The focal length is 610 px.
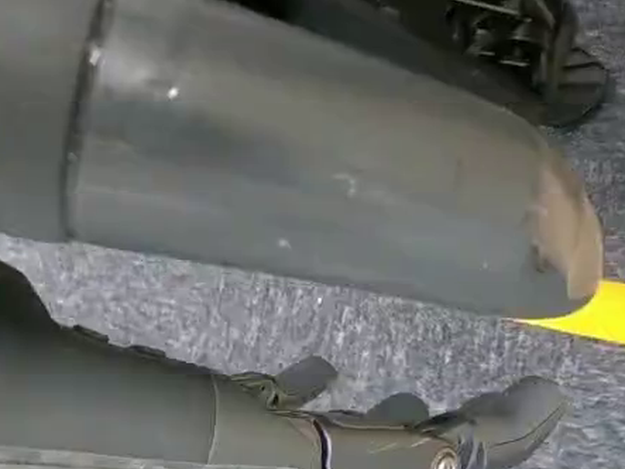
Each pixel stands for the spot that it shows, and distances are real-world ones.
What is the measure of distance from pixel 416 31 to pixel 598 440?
541 mm

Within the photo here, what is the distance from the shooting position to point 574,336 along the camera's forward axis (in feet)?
2.121

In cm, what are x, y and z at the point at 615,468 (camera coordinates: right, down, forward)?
(31.6, 24.5, 59.4)

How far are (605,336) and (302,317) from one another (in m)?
0.393

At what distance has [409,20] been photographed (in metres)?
0.240

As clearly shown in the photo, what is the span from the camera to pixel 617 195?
657 millimetres

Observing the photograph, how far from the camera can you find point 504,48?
0.288m

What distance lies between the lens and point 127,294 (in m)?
1.020

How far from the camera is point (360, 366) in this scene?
77.6 centimetres

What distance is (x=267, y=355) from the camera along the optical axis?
85.6cm

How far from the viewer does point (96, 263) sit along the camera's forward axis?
1.070 meters

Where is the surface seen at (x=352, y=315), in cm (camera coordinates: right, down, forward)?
(5.4, 10.6, 80.1)

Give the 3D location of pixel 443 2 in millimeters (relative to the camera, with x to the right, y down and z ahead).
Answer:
(55, -97, 251)

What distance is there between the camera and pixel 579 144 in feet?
2.279

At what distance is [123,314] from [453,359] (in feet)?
1.808

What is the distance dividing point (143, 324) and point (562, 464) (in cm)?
64.9

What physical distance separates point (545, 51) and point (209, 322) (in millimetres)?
723
